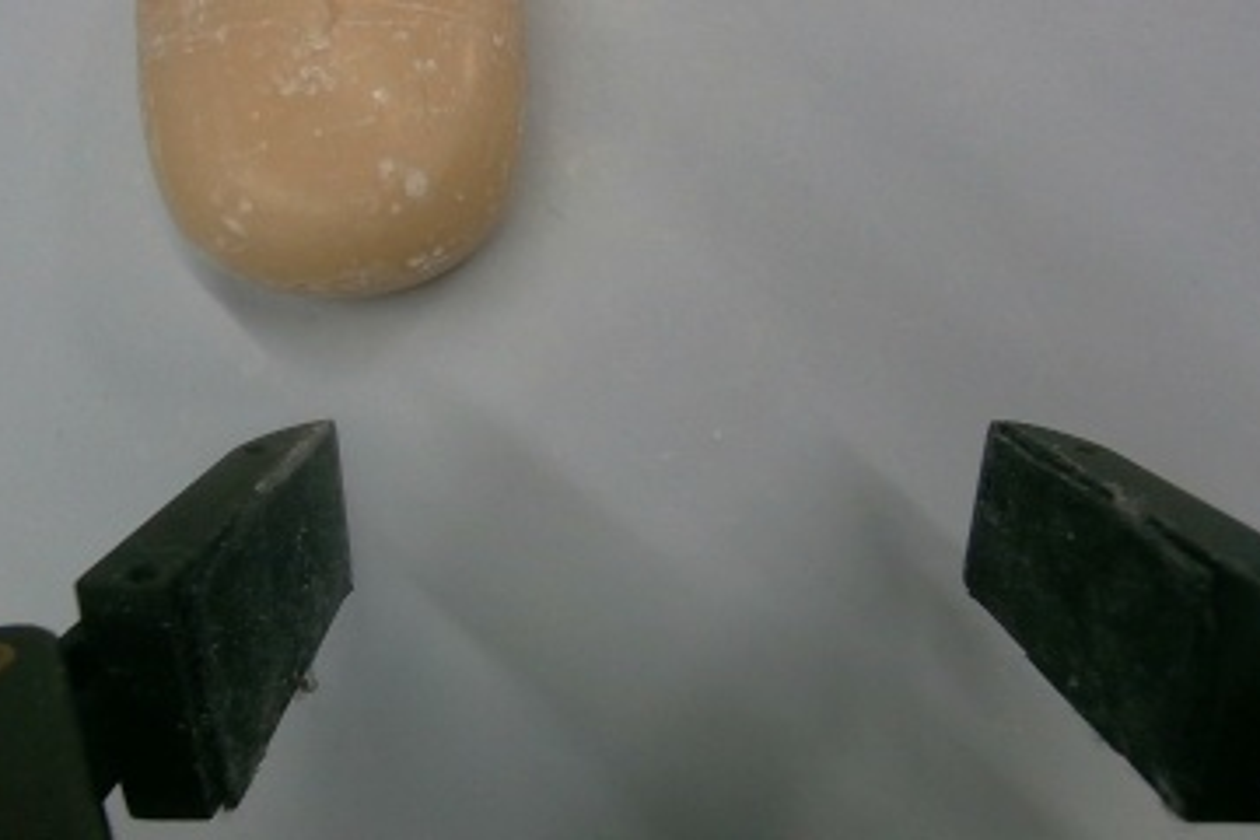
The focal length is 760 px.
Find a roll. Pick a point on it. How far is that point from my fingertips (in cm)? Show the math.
Where the fingertips would meet: pixel (657, 463), depth ~ 11.2 cm
Roll: pixel (334, 134), depth ~ 10.1 cm
Forward = object depth - fingertip depth = 10.1 - 11.2 = -1.1 cm
Right of the fingertips ~ -4.4 cm
Down from the fingertips ~ -4.5 cm
Straight-line distance = sqrt(forward**2 + right**2 + down**2) = sqrt((-1.1)**2 + (-4.4)**2 + (-4.5)**2) = 6.4 cm
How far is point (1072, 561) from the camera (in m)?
0.07
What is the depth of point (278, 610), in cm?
7.6
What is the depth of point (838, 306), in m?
0.12
